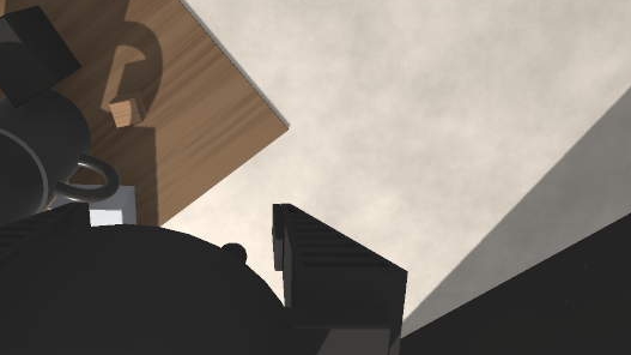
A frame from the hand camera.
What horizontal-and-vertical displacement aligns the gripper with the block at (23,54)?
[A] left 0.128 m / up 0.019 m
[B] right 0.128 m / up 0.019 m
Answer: [A] left 0.128 m / up 0.019 m
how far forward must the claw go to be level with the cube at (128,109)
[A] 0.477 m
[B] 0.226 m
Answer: [B] 0.226 m
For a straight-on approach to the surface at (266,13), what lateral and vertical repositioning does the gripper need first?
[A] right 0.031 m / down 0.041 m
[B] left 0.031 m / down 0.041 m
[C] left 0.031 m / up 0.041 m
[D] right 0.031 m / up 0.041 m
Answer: [D] right 0.031 m / up 0.041 m
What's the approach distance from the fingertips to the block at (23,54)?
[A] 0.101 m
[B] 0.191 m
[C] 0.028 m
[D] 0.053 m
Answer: [B] 0.191 m
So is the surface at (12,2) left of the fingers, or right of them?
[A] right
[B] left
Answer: [B] left
